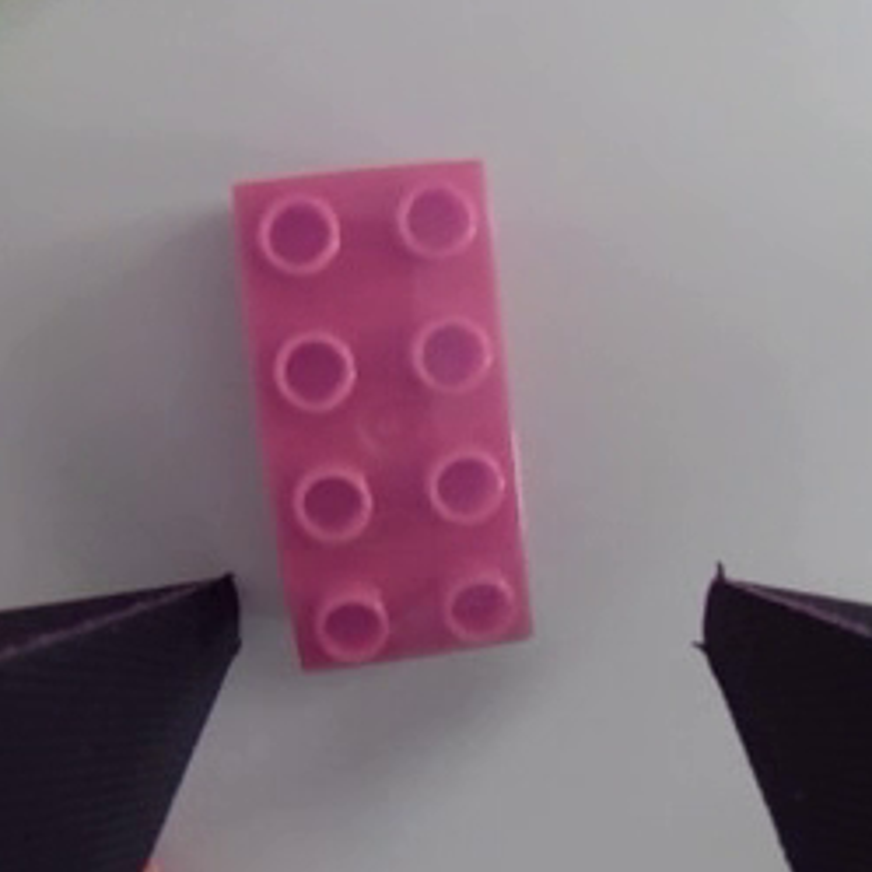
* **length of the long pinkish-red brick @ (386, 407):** 6 centimeters.
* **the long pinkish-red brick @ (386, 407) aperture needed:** 3 centimeters.
